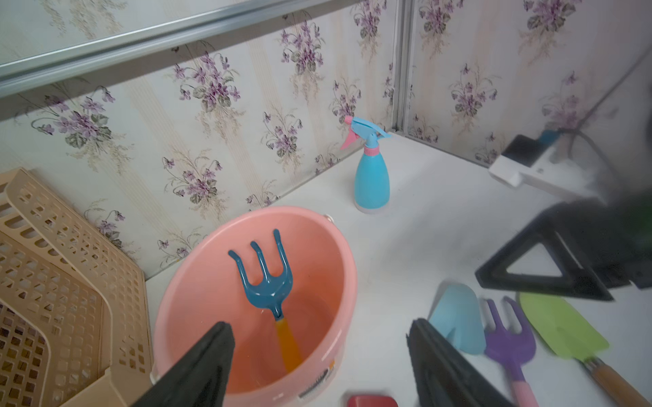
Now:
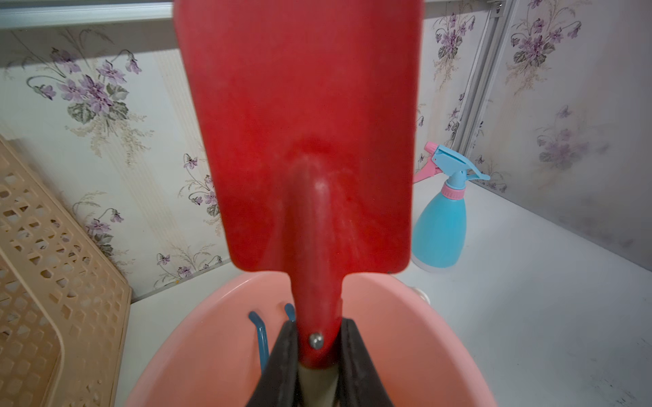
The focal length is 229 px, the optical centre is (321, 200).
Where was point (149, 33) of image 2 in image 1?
[115, 69]
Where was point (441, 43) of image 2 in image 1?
[361, 26]
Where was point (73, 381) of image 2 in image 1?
[121, 324]
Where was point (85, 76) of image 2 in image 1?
[73, 112]
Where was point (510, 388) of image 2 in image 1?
[415, 274]
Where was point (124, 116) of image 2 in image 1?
[109, 137]
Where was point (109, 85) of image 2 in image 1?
[93, 115]
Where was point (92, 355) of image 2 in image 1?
[129, 311]
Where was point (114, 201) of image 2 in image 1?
[114, 204]
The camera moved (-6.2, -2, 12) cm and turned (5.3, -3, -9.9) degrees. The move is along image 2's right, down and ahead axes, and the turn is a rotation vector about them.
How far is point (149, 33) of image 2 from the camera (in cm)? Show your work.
In image 1: (115, 69)
Lens distortion: small, but non-square pixels can throw off triangulation
Depth ≈ 28.9 cm
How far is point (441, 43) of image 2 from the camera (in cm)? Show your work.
In image 1: (361, 26)
Lens distortion: small, but non-square pixels can throw off triangulation
Depth ≈ 50.6 cm
